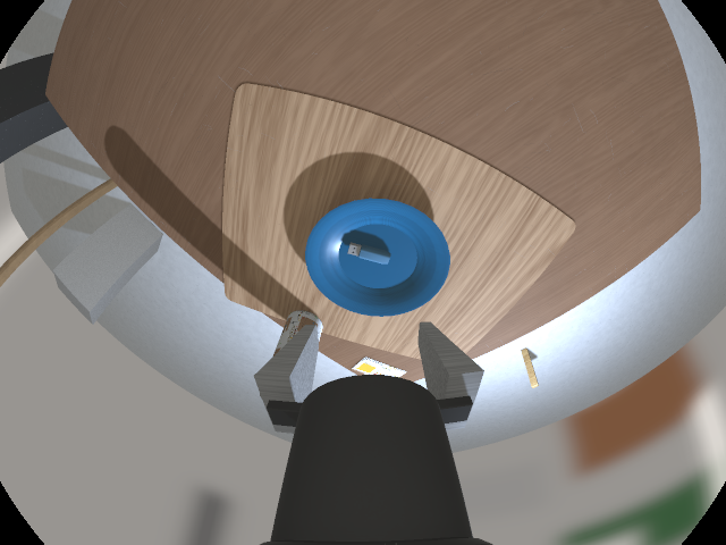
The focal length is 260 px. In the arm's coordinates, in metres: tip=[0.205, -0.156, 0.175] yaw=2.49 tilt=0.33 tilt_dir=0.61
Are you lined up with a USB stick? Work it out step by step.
USB stick: pixel (369, 253)
Going straight down, the gripper lands at: (379, 234)
Gap right in the image ≈ -0.010 m
Gap up in the image ≈ -0.018 m
Image right, in the arm's axes = (cos(yaw), sin(yaw)) = (cos(2.49), sin(2.49)) = (-0.795, 0.606)
Image up, in the arm's axes = (-sin(yaw), cos(yaw)) = (-0.606, -0.795)
Move = gap right × image right + gap up × image up = -0.010 × (-0.795, 0.606) + (-0.018) × (-0.606, -0.795) = (0.019, 0.008) m
New position = tip + move = (0.205, -0.156) + (0.019, 0.008) = (0.224, -0.148) m
Distance to move = √(0.019² + 0.008²) = 0.021 m
Lined up (within 0.02 m)? 0.021 ≥ 0.02, so no
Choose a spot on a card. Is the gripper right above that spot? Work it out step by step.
Card: pixel (377, 368)
Going straight down, the gripper lands at: (379, 234)
Gap right in the image ≈ 0.000 m
Gap up in the image ≈ -0.269 m
Image right, in the arm's axes = (cos(yaw), sin(yaw)) = (cos(2.49), sin(2.49)) = (-0.795, 0.606)
Image up, in the arm's axes = (-sin(yaw), cos(yaw)) = (-0.606, -0.795)
Move = gap right × image right + gap up × image up = 0.000 × (-0.795, 0.606) + (-0.269) × (-0.606, -0.795) = (0.163, 0.214) m
New position = tip + move = (0.205, -0.156) + (0.163, 0.214) = (0.368, 0.058) m
Distance to move = √(0.163² + 0.214²) = 0.269 m
Lined up (within 0.02 m)? 0.269 ≥ 0.02, so no
